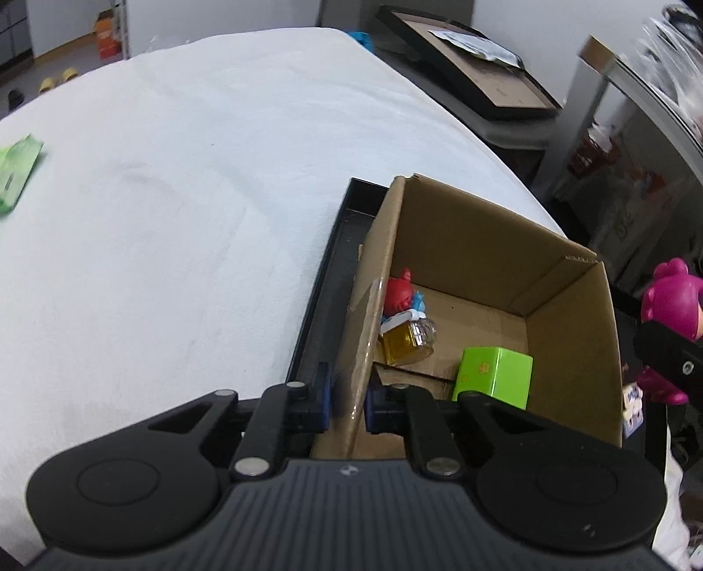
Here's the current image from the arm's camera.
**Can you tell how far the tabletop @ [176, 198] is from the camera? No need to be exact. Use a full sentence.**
Along the camera's viewing axis, the tabletop @ [176, 198] is 9 inches out.

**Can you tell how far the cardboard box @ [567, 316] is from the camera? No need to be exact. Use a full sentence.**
Along the camera's viewing axis, the cardboard box @ [567, 316] is 7 inches out.

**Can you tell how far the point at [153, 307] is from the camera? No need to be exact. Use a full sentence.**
Along the camera's viewing axis, the point at [153, 307] is 7 inches out.

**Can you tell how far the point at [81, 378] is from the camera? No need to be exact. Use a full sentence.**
Along the camera's viewing axis, the point at [81, 378] is 6 inches out.

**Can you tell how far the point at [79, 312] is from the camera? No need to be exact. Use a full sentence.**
Along the camera's viewing axis, the point at [79, 312] is 7 inches out.

